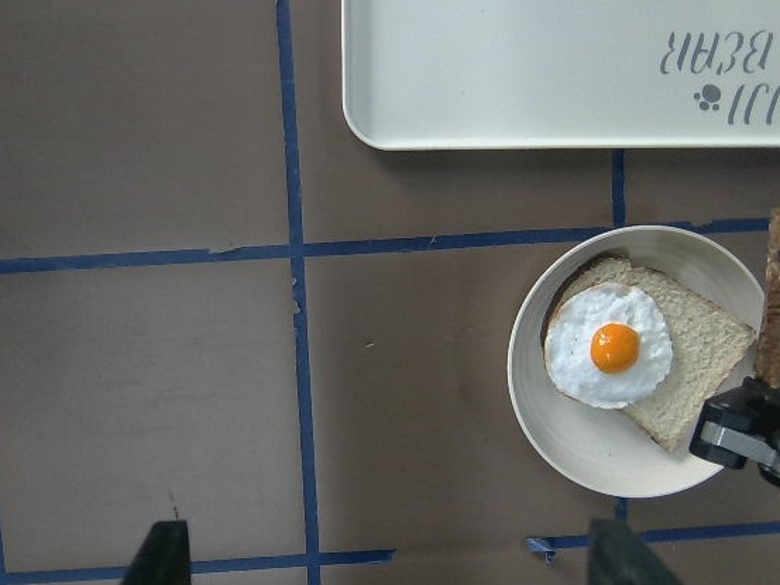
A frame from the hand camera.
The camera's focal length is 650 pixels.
Projected onto the approach axis, the distance from the fingertips to the fried egg comes to 299 mm.
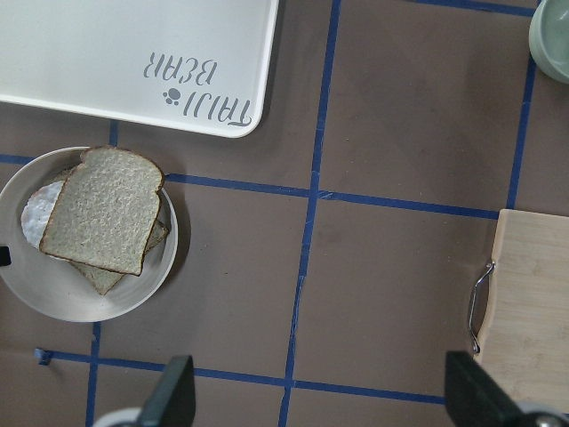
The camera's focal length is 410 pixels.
Projected onto the approach axis, the distance from the fingertips to the bread at 103,215 comes to 301 mm.
